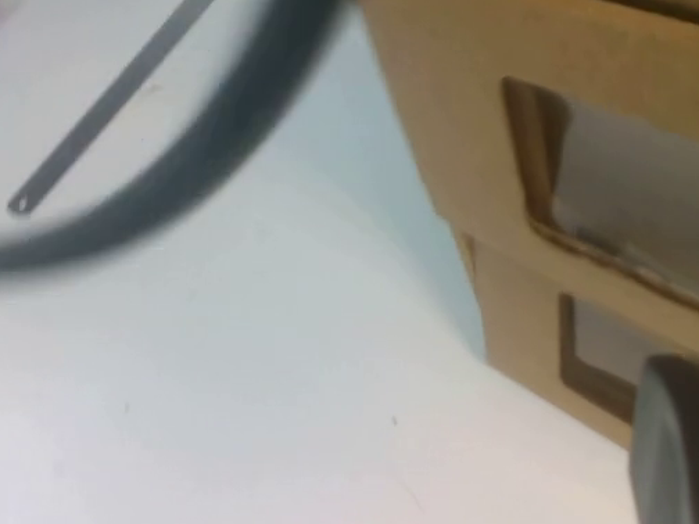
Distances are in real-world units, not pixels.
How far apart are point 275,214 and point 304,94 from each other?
113 mm

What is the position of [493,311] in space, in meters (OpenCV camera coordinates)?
(0.067, 0.023, 0.389)

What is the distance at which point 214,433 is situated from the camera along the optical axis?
49.8cm

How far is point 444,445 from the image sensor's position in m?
0.449

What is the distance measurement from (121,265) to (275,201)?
0.119m

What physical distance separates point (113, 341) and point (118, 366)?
22 mm

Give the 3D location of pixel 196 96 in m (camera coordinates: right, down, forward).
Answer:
(-0.124, -0.134, 0.683)

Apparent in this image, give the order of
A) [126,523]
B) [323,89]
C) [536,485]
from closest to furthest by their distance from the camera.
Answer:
1. [536,485]
2. [126,523]
3. [323,89]

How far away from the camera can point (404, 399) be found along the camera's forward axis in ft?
1.545

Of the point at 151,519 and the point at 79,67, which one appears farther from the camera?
the point at 79,67

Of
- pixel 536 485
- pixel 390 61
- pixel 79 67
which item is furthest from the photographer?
pixel 79 67

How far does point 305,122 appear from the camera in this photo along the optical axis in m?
0.624

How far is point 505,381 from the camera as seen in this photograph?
0.458 metres

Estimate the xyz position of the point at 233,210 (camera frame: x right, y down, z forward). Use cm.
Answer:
(-8.2, -3.7, 59.7)

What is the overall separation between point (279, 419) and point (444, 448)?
10.1 centimetres

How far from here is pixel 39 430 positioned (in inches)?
21.18

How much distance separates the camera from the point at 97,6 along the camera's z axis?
2.636 feet

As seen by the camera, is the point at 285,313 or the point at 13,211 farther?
the point at 13,211

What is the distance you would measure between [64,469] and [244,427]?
11.7 cm

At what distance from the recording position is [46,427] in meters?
0.538

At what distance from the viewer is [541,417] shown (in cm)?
44.0

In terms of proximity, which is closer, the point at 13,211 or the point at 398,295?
the point at 398,295

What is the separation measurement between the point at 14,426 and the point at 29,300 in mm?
101
